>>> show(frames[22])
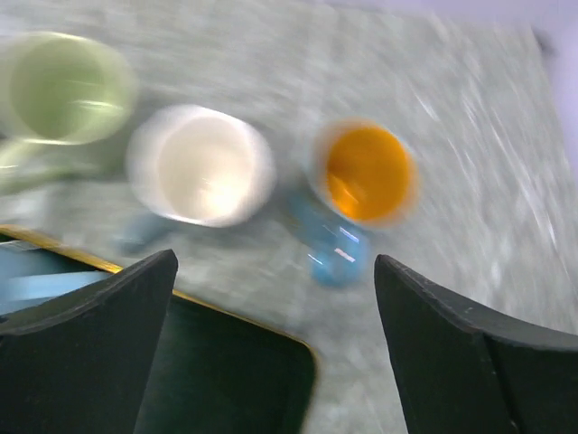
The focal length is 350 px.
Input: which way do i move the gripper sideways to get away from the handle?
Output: Right
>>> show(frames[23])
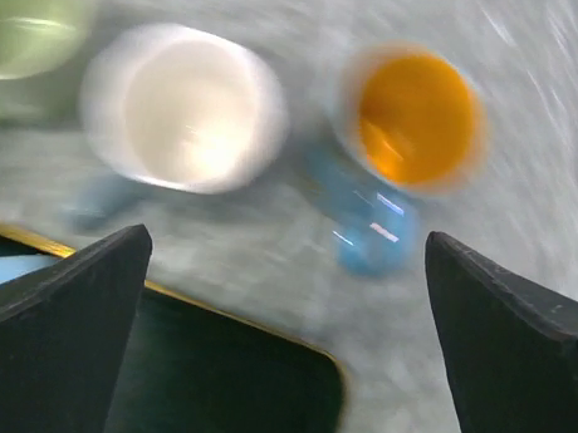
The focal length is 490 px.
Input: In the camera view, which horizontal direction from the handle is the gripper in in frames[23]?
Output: Right
